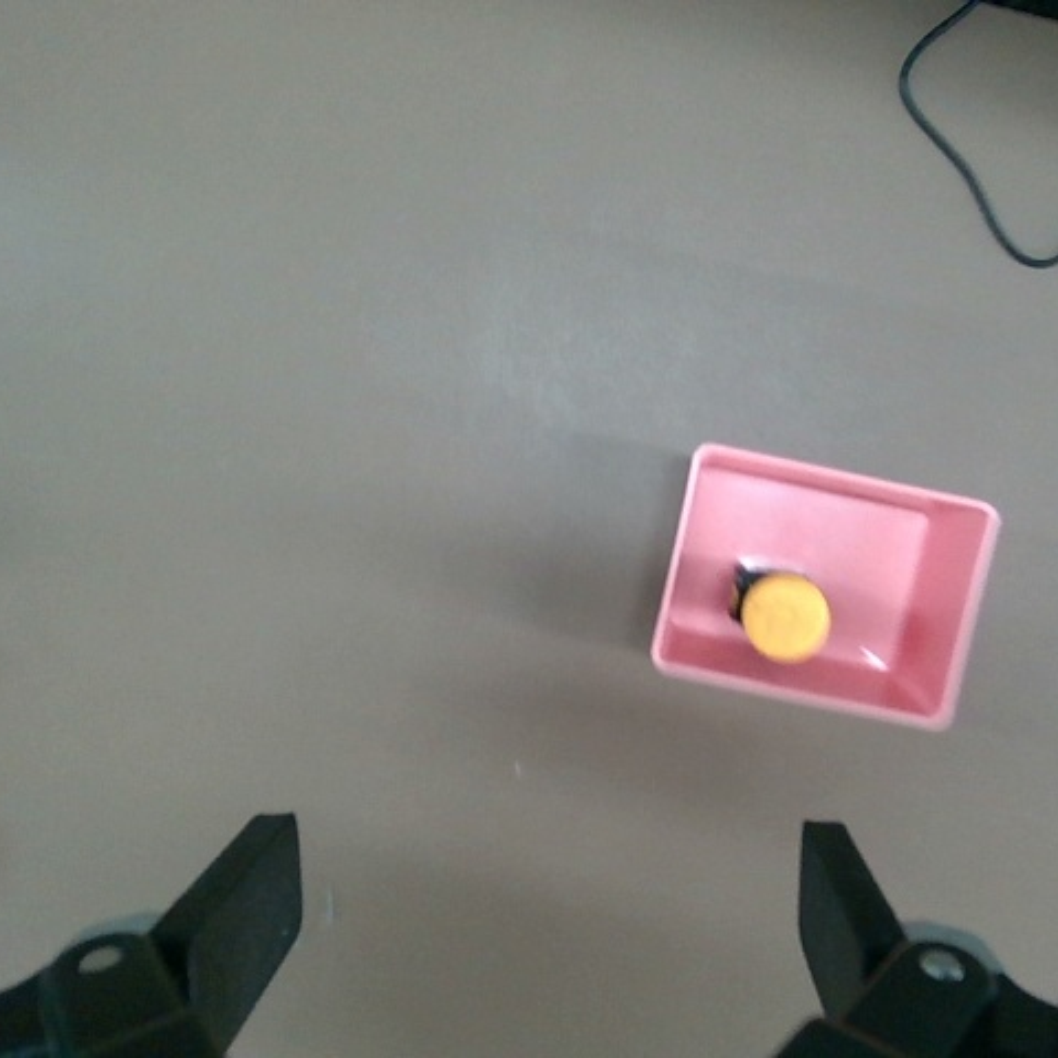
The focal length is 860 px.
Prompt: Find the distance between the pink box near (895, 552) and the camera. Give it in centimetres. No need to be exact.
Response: Estimated at 47 centimetres.

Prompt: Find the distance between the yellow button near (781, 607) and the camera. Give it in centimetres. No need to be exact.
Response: Estimated at 39 centimetres.

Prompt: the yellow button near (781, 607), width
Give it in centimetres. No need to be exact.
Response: My estimate is 4 centimetres.

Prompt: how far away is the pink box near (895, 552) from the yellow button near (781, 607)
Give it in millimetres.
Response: approx 116 millimetres

